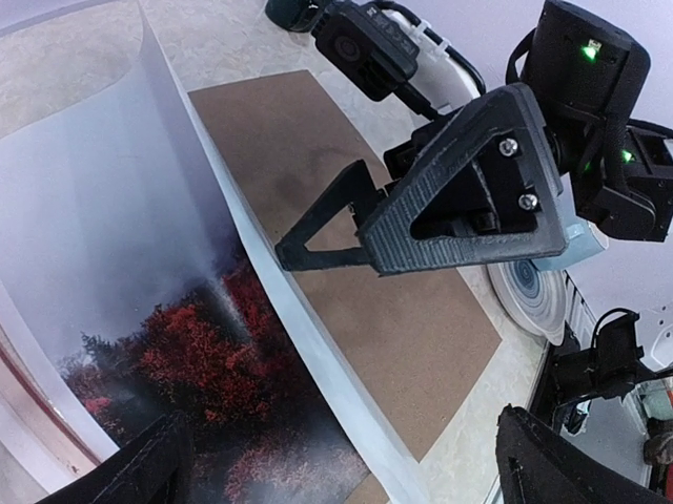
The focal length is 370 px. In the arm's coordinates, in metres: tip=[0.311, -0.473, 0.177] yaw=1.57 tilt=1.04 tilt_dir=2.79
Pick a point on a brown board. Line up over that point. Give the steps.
Brown board: at (414, 333)
Where the gripper would land: (217, 430)
Offset right in the image ≈ 0.178 m
Offset up in the image ≈ 0.092 m
Image right, in the arm's axes = (cos(yaw), sin(yaw)) = (cos(1.57), sin(1.57)) = (0.001, 1.000)
Image up, in the arm's axes = (-sin(yaw), cos(yaw)) = (-1.000, 0.001)
Move = offset right · image right + offset up · image up = 0.178 · (0.001, 1.000) + 0.092 · (-1.000, 0.001) = (-0.092, 0.178) m
New position = tip + move = (0.311, -0.473) + (-0.092, 0.178) = (0.219, -0.295) m
Length of the move = √((-0.092)² + 0.178²) = 0.200 m
Lined up before moving (within 0.02 m)? 0.200 ≥ 0.02, so no
